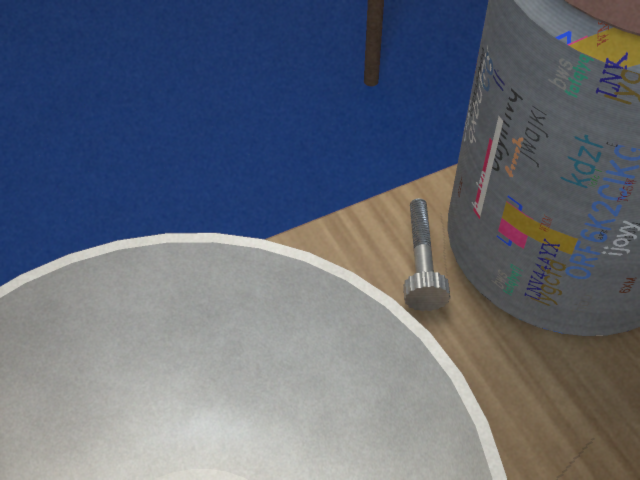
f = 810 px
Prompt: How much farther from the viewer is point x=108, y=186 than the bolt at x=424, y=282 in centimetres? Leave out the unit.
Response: 111.7

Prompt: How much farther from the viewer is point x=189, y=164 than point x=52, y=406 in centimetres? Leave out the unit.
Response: 117.9

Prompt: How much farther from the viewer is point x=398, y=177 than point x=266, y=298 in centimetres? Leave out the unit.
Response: 115.9

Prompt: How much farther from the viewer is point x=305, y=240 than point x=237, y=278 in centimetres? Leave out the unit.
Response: 6.2

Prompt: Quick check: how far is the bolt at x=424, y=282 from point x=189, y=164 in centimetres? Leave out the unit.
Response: 118.4

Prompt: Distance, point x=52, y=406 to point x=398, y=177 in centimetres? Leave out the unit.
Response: 118.6

